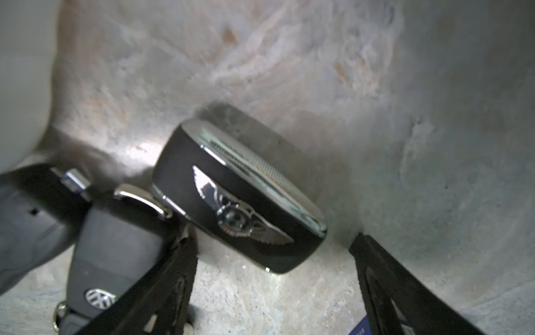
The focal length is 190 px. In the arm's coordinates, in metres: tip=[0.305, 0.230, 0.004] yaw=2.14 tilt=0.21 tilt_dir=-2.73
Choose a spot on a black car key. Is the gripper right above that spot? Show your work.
Black car key: at (56, 204)
Where the gripper would land: (270, 267)
Gap right in the image: about -0.079 m
Gap up in the image: about 0.043 m
Image right, in the arm's axes = (cos(yaw), sin(yaw)) = (cos(2.14), sin(2.14)) = (-0.539, 0.842)
Image up, in the arm's axes = (-sin(yaw), cos(yaw)) = (-0.842, -0.539)
Move = gap right * image right + gap up * image up = -0.079 * (-0.539, 0.842) + 0.043 * (-0.842, -0.539) = (0.006, -0.090) m
Target = tip + move = (0.305, 0.230) + (0.006, -0.090) = (0.311, 0.140) m
Length of the move = sqrt(0.006^2 + (-0.090)^2) = 0.090 m
Lined up (within 0.02 m)? 0.090 >= 0.02, so no
